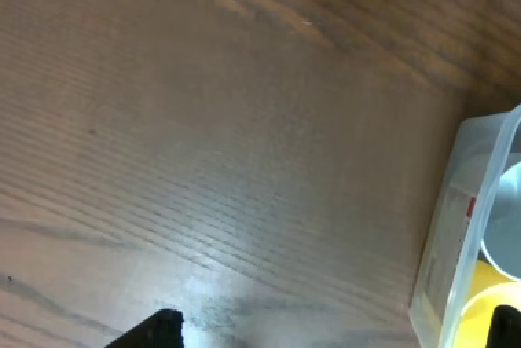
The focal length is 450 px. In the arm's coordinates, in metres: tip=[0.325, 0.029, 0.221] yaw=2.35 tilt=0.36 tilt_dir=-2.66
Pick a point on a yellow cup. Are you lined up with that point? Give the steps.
Yellow cup: pixel (495, 290)
Going straight down, the gripper lands at: (291, 183)
Error right in the image ~ 0.126 m
Error up in the image ~ -0.061 m
Image right, in the arm's axes = (cos(yaw), sin(yaw)) = (cos(2.35), sin(2.35)) = (-0.703, 0.711)
Image up, in the arm's axes = (-sin(yaw), cos(yaw)) = (-0.711, -0.703)
Move = error right * image right + error up * image up = 0.126 * (-0.703, 0.711) + (-0.061) * (-0.711, -0.703) = (-0.045, 0.132) m
Goal = tip + move = (0.325, 0.029) + (-0.045, 0.132) = (0.280, 0.161) m
Length of the move = sqrt((-0.045)**2 + 0.132**2) = 0.139 m
Lined up (within 0.02 m)? 0.139 >= 0.02, so no
